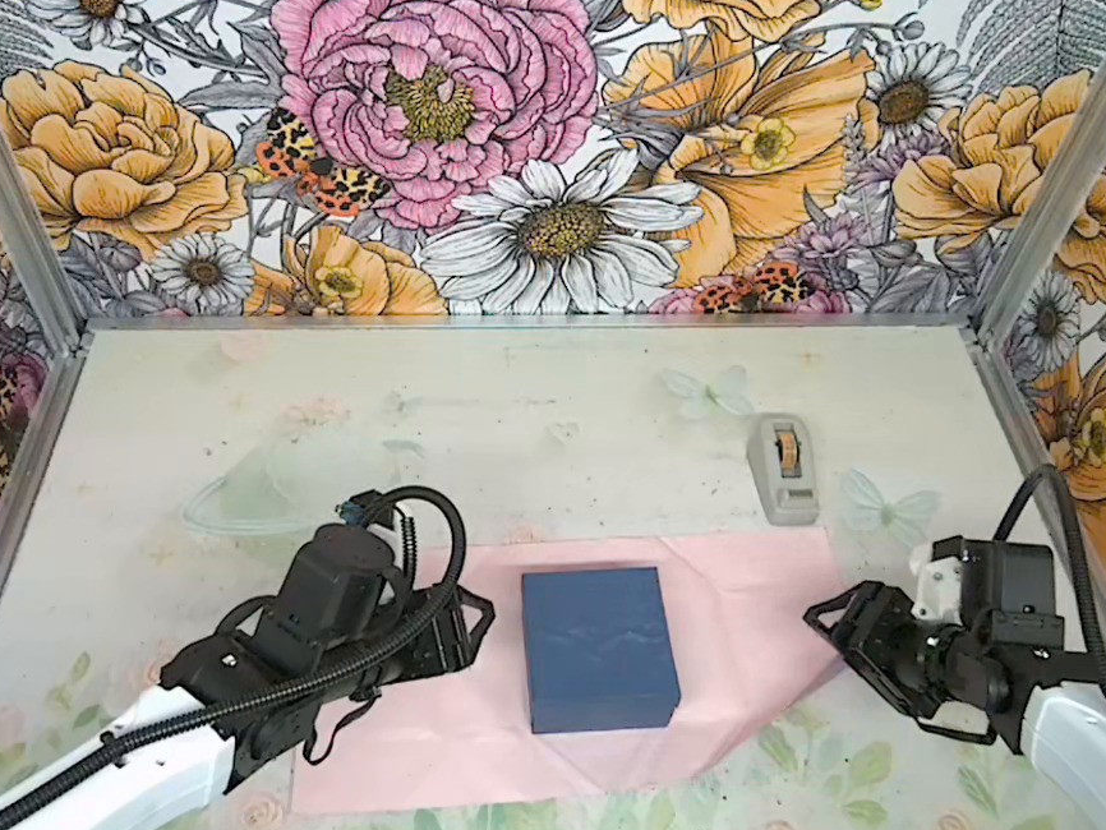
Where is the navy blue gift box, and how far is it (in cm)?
(600, 653), 87.8 cm
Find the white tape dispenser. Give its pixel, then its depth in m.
(782, 447), 1.056 m
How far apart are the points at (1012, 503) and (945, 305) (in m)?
0.576
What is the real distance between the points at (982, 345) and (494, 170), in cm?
68.9
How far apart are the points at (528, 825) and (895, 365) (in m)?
0.748
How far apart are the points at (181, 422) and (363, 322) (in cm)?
27.2
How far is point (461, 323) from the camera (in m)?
1.294
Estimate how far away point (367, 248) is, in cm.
120.4
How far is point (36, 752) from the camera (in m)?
0.890
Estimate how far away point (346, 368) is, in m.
1.212
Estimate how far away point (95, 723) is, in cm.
90.9
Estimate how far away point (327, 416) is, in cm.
115.0
